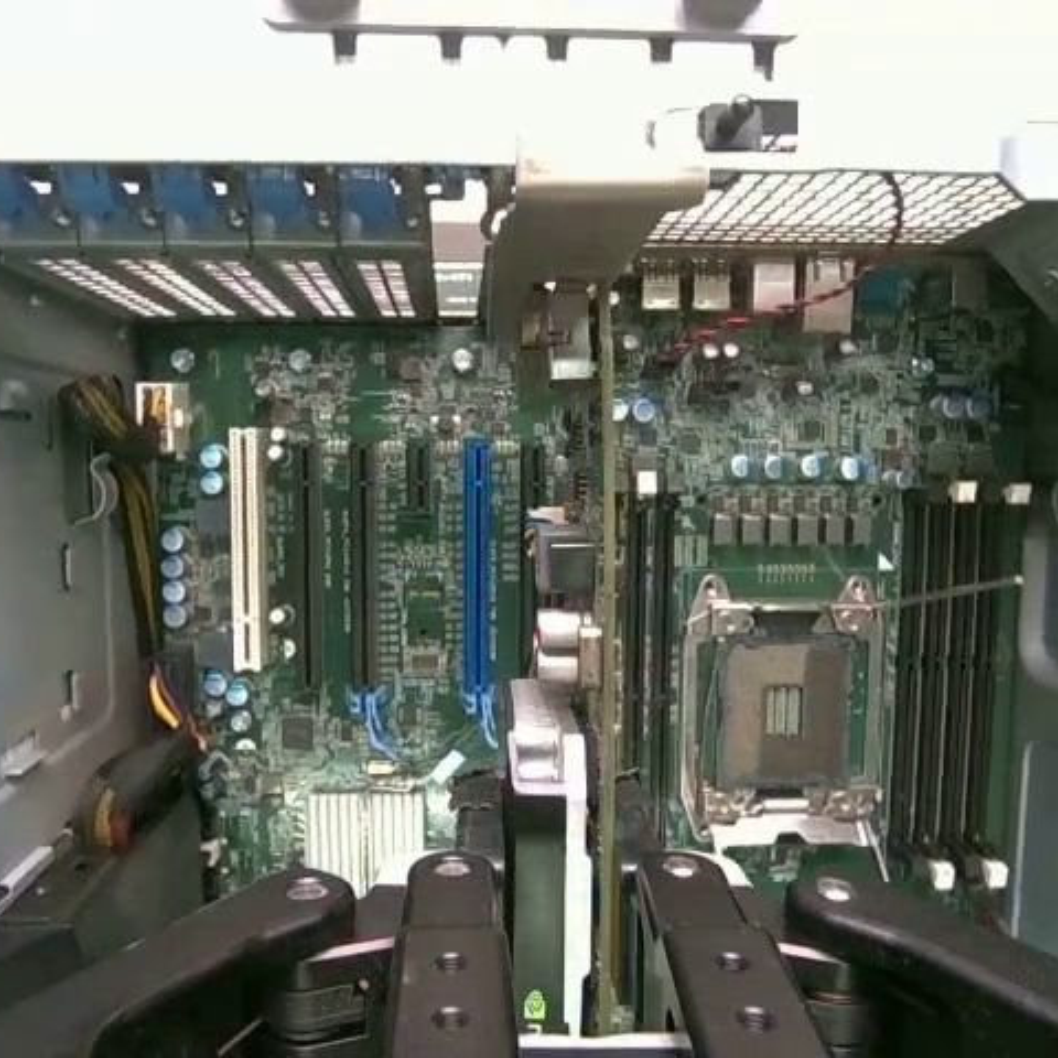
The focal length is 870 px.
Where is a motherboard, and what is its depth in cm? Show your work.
Pixel: (382, 556)
Opposite edges: (164, 578), (1001, 578)
Apparent span = 1001 − 164 = 837 px
Real span ≈ 31.0 cm
Depth = focal length × real span ÷ apparent span = 870 × 31.0 ÷ 837 = 32.2 cm
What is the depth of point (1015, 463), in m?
0.32
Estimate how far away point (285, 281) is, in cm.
24.3
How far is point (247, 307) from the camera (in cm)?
28.2
